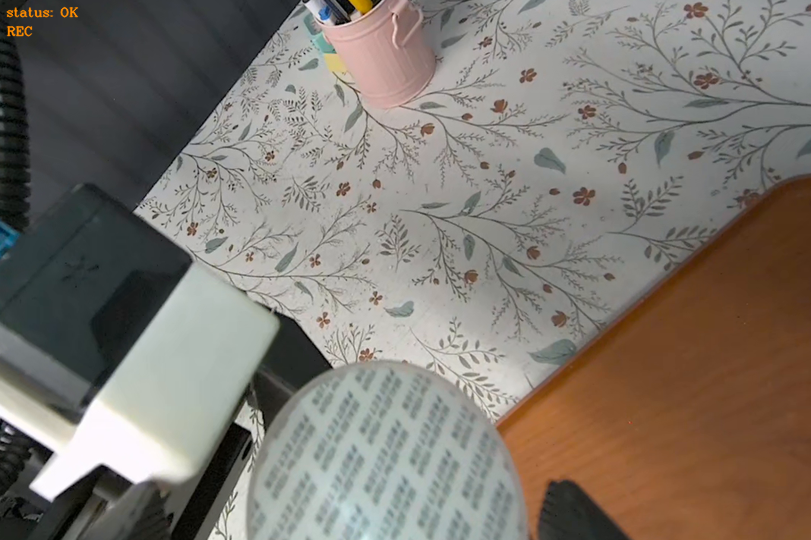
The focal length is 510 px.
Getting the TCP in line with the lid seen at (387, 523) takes 0.5 centimetres to the right and 0.5 centimetres down.
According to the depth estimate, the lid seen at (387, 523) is 9.9 centimetres from the camera.
